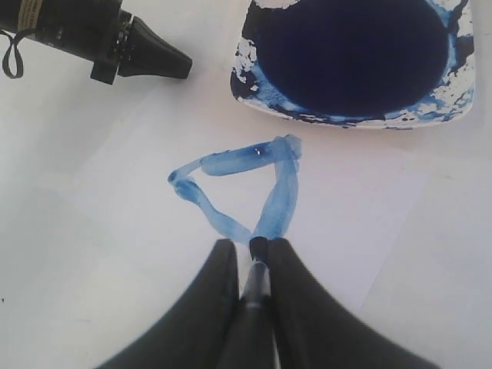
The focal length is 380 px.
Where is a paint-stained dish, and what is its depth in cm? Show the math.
Position in the image: (346, 63)
Opposite edges: (234, 64), (474, 64)
Apparent size = 474 - 234 = 240 px
Physical size ≈ 23.5 cm
Distance from the camera = focal length · physical size / apparent size = 380 · 23.5 / 240 = 37.2 cm
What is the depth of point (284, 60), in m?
0.414
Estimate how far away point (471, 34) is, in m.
0.378
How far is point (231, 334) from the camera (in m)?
0.091
